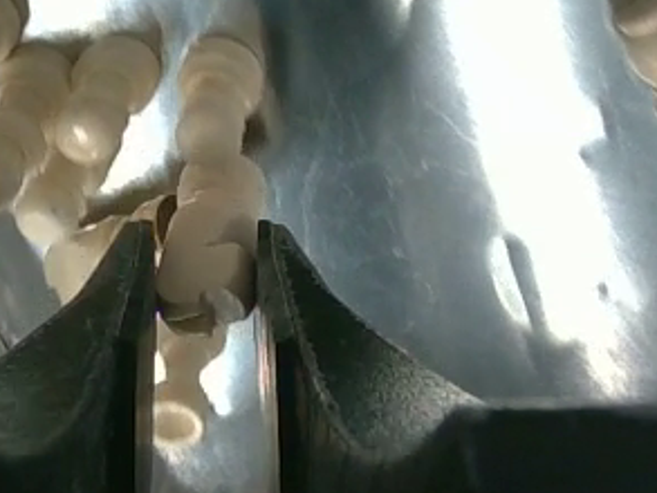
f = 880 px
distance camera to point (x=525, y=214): 18.2 cm
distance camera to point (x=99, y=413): 7.5 cm
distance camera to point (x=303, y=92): 16.7 cm
